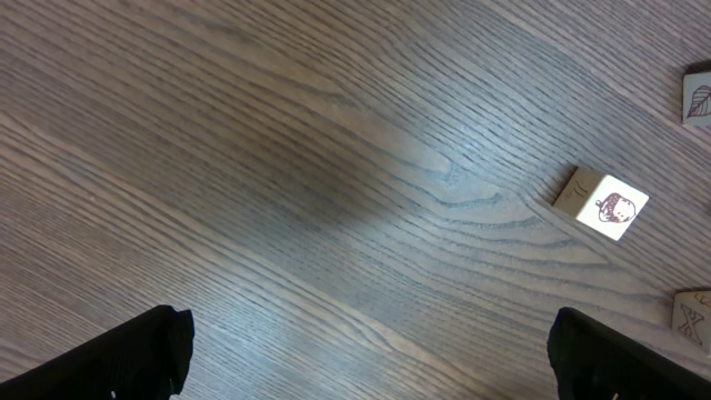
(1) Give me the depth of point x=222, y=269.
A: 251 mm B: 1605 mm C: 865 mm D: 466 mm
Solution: A
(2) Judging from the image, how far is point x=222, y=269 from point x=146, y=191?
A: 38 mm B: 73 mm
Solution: B
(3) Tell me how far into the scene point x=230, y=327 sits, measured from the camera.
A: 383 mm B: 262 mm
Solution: B
